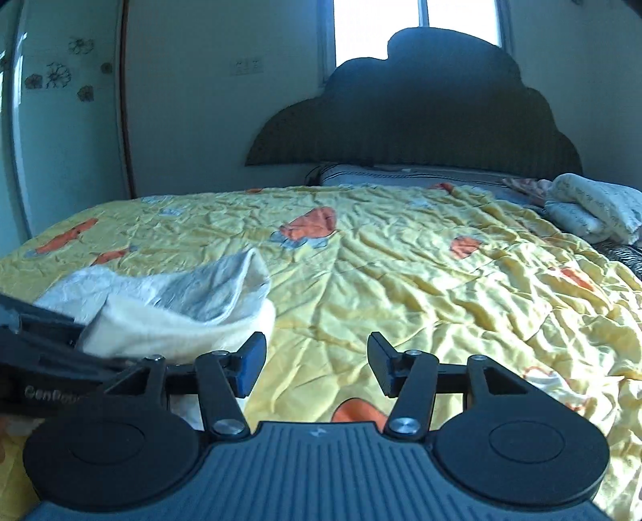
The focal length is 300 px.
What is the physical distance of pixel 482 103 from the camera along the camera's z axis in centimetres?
121.8

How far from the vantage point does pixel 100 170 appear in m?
1.18

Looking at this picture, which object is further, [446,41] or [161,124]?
[161,124]

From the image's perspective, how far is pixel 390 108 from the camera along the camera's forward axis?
1.26 meters

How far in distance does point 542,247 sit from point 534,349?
317 mm

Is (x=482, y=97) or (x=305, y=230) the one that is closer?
(x=305, y=230)

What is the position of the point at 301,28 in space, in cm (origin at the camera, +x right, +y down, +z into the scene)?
(-8.4, -118.6, 112.5)

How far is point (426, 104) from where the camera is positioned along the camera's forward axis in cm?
124.6

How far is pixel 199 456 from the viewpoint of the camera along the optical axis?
0.152 feet

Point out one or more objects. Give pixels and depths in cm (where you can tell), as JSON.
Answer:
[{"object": "window", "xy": [417, 24]}, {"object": "dark scalloped headboard", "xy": [421, 120], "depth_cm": 128.4}, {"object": "pants", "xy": [180, 308]}, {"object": "glass wardrobe door", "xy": [52, 100]}]

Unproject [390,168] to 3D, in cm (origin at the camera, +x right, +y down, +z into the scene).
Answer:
(32.7, -45.6, 127.7)

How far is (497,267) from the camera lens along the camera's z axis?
1.202ft

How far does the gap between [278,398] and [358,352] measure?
0.08 metres

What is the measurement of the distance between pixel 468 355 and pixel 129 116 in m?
1.85

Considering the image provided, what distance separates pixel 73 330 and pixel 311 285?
0.25 meters

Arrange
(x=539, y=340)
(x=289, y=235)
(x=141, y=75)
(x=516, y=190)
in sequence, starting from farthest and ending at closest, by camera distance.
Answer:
(x=141, y=75), (x=516, y=190), (x=289, y=235), (x=539, y=340)

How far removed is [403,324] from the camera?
27.1 centimetres

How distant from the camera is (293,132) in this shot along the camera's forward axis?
1.34 metres
